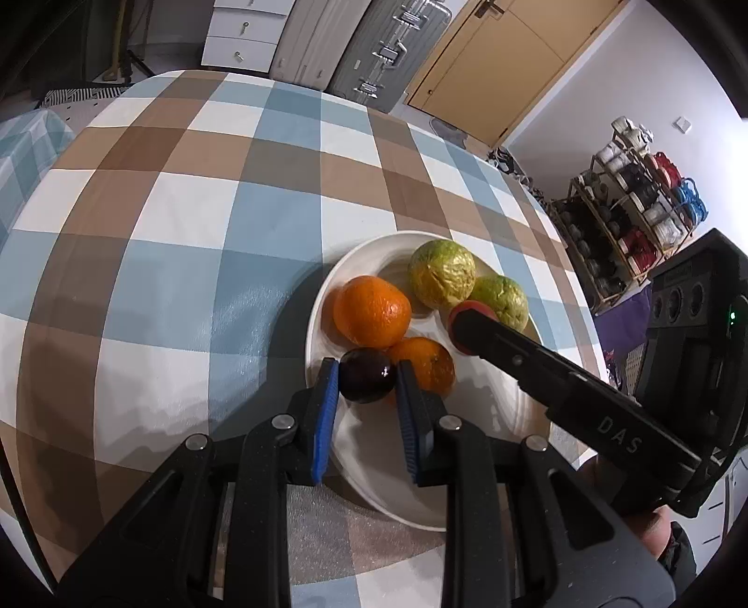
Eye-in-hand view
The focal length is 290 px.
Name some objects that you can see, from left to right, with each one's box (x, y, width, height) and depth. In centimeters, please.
1. white plate: [305, 231, 245, 300], 13.5 cm
2. orange fruit: [333, 275, 78, 74], 13.7 cm
3. orange fruit: [387, 337, 68, 60], 13.9 cm

